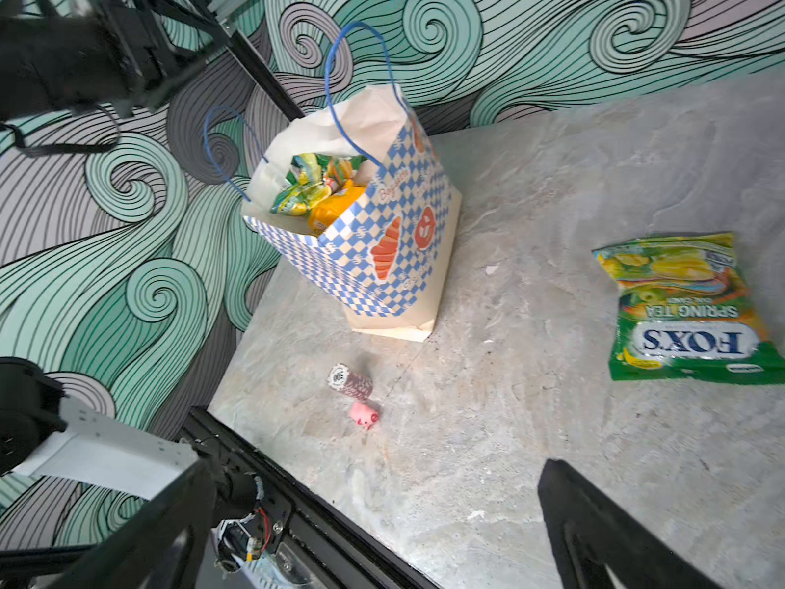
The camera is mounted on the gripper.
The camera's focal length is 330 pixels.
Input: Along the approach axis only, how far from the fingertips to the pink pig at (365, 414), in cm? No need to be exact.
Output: 31
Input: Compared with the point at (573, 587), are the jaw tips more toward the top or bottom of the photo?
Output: Top
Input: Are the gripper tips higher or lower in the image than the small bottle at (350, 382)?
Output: Lower
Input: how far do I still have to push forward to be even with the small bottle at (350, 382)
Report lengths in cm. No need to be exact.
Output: 33
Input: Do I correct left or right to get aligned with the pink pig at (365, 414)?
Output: left
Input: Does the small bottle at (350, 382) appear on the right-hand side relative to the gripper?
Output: No
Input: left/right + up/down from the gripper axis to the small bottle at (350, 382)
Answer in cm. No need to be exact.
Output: 3 left, 26 down
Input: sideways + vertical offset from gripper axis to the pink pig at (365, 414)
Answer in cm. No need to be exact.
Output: 1 left, 30 down
